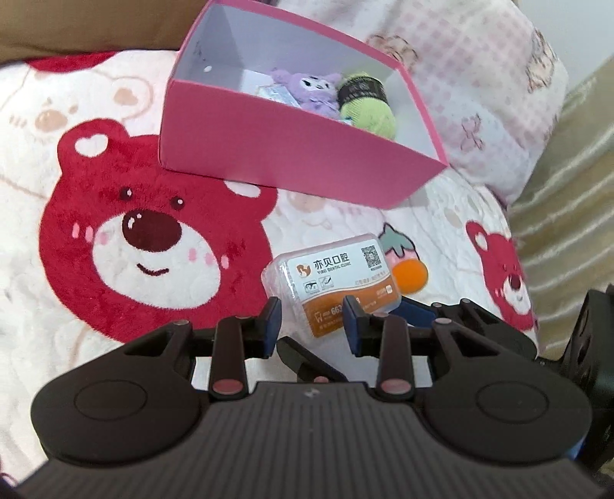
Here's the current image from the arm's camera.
Between the spot at column 531, row 327 and the spot at column 246, row 33, what's closest to the camera?
[a] the spot at column 246, row 33
[b] the spot at column 531, row 327
Answer: a
Guess how far the spot at column 158, row 340 is from the lens.
[a] 8.0 centimetres
[b] 12.1 centimetres
[c] 5.3 centimetres
[d] 3.5 centimetres
Answer: a
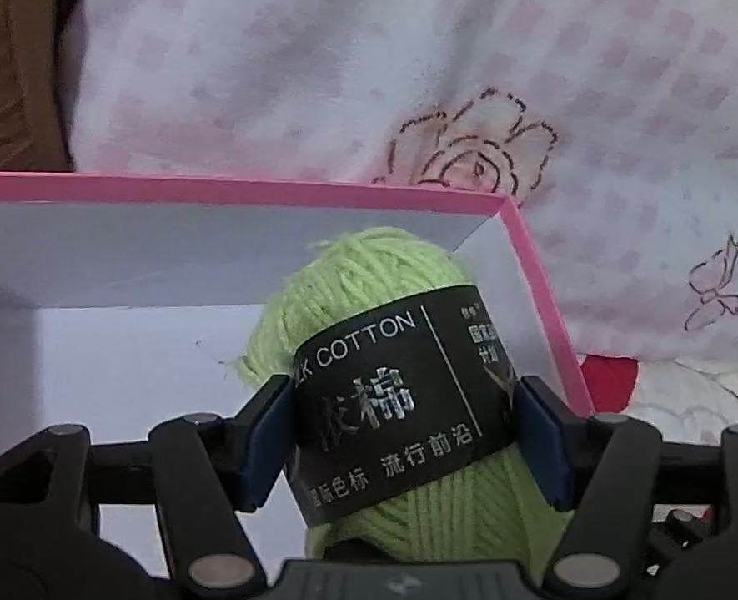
Between the spot at column 229, row 212 and the spot at column 419, row 521, what's closest to the camera?
[a] the spot at column 229, row 212
[b] the spot at column 419, row 521
Answer: b
Guess how far the spot at column 490, row 208 is from the lens.
[a] 14.5 centimetres
[b] 28.8 centimetres
[c] 57.0 centimetres
Answer: b
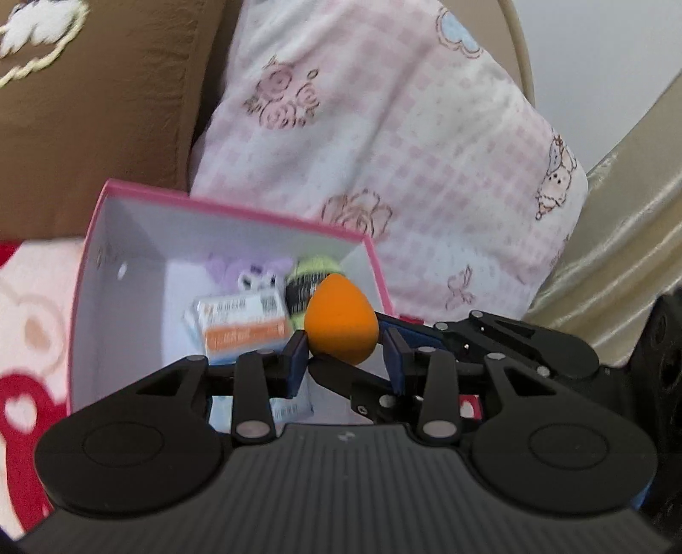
Between the spot at column 544, row 135 and the spot at column 594, row 214, what's closest to the camera?
[a] the spot at column 544, row 135
[b] the spot at column 594, row 214
Answer: a
Guess how far the spot at column 445, row 43 is from the lens.
[a] 6.5 centimetres
[b] 26.6 centimetres
[c] 13.2 centimetres
Answer: b
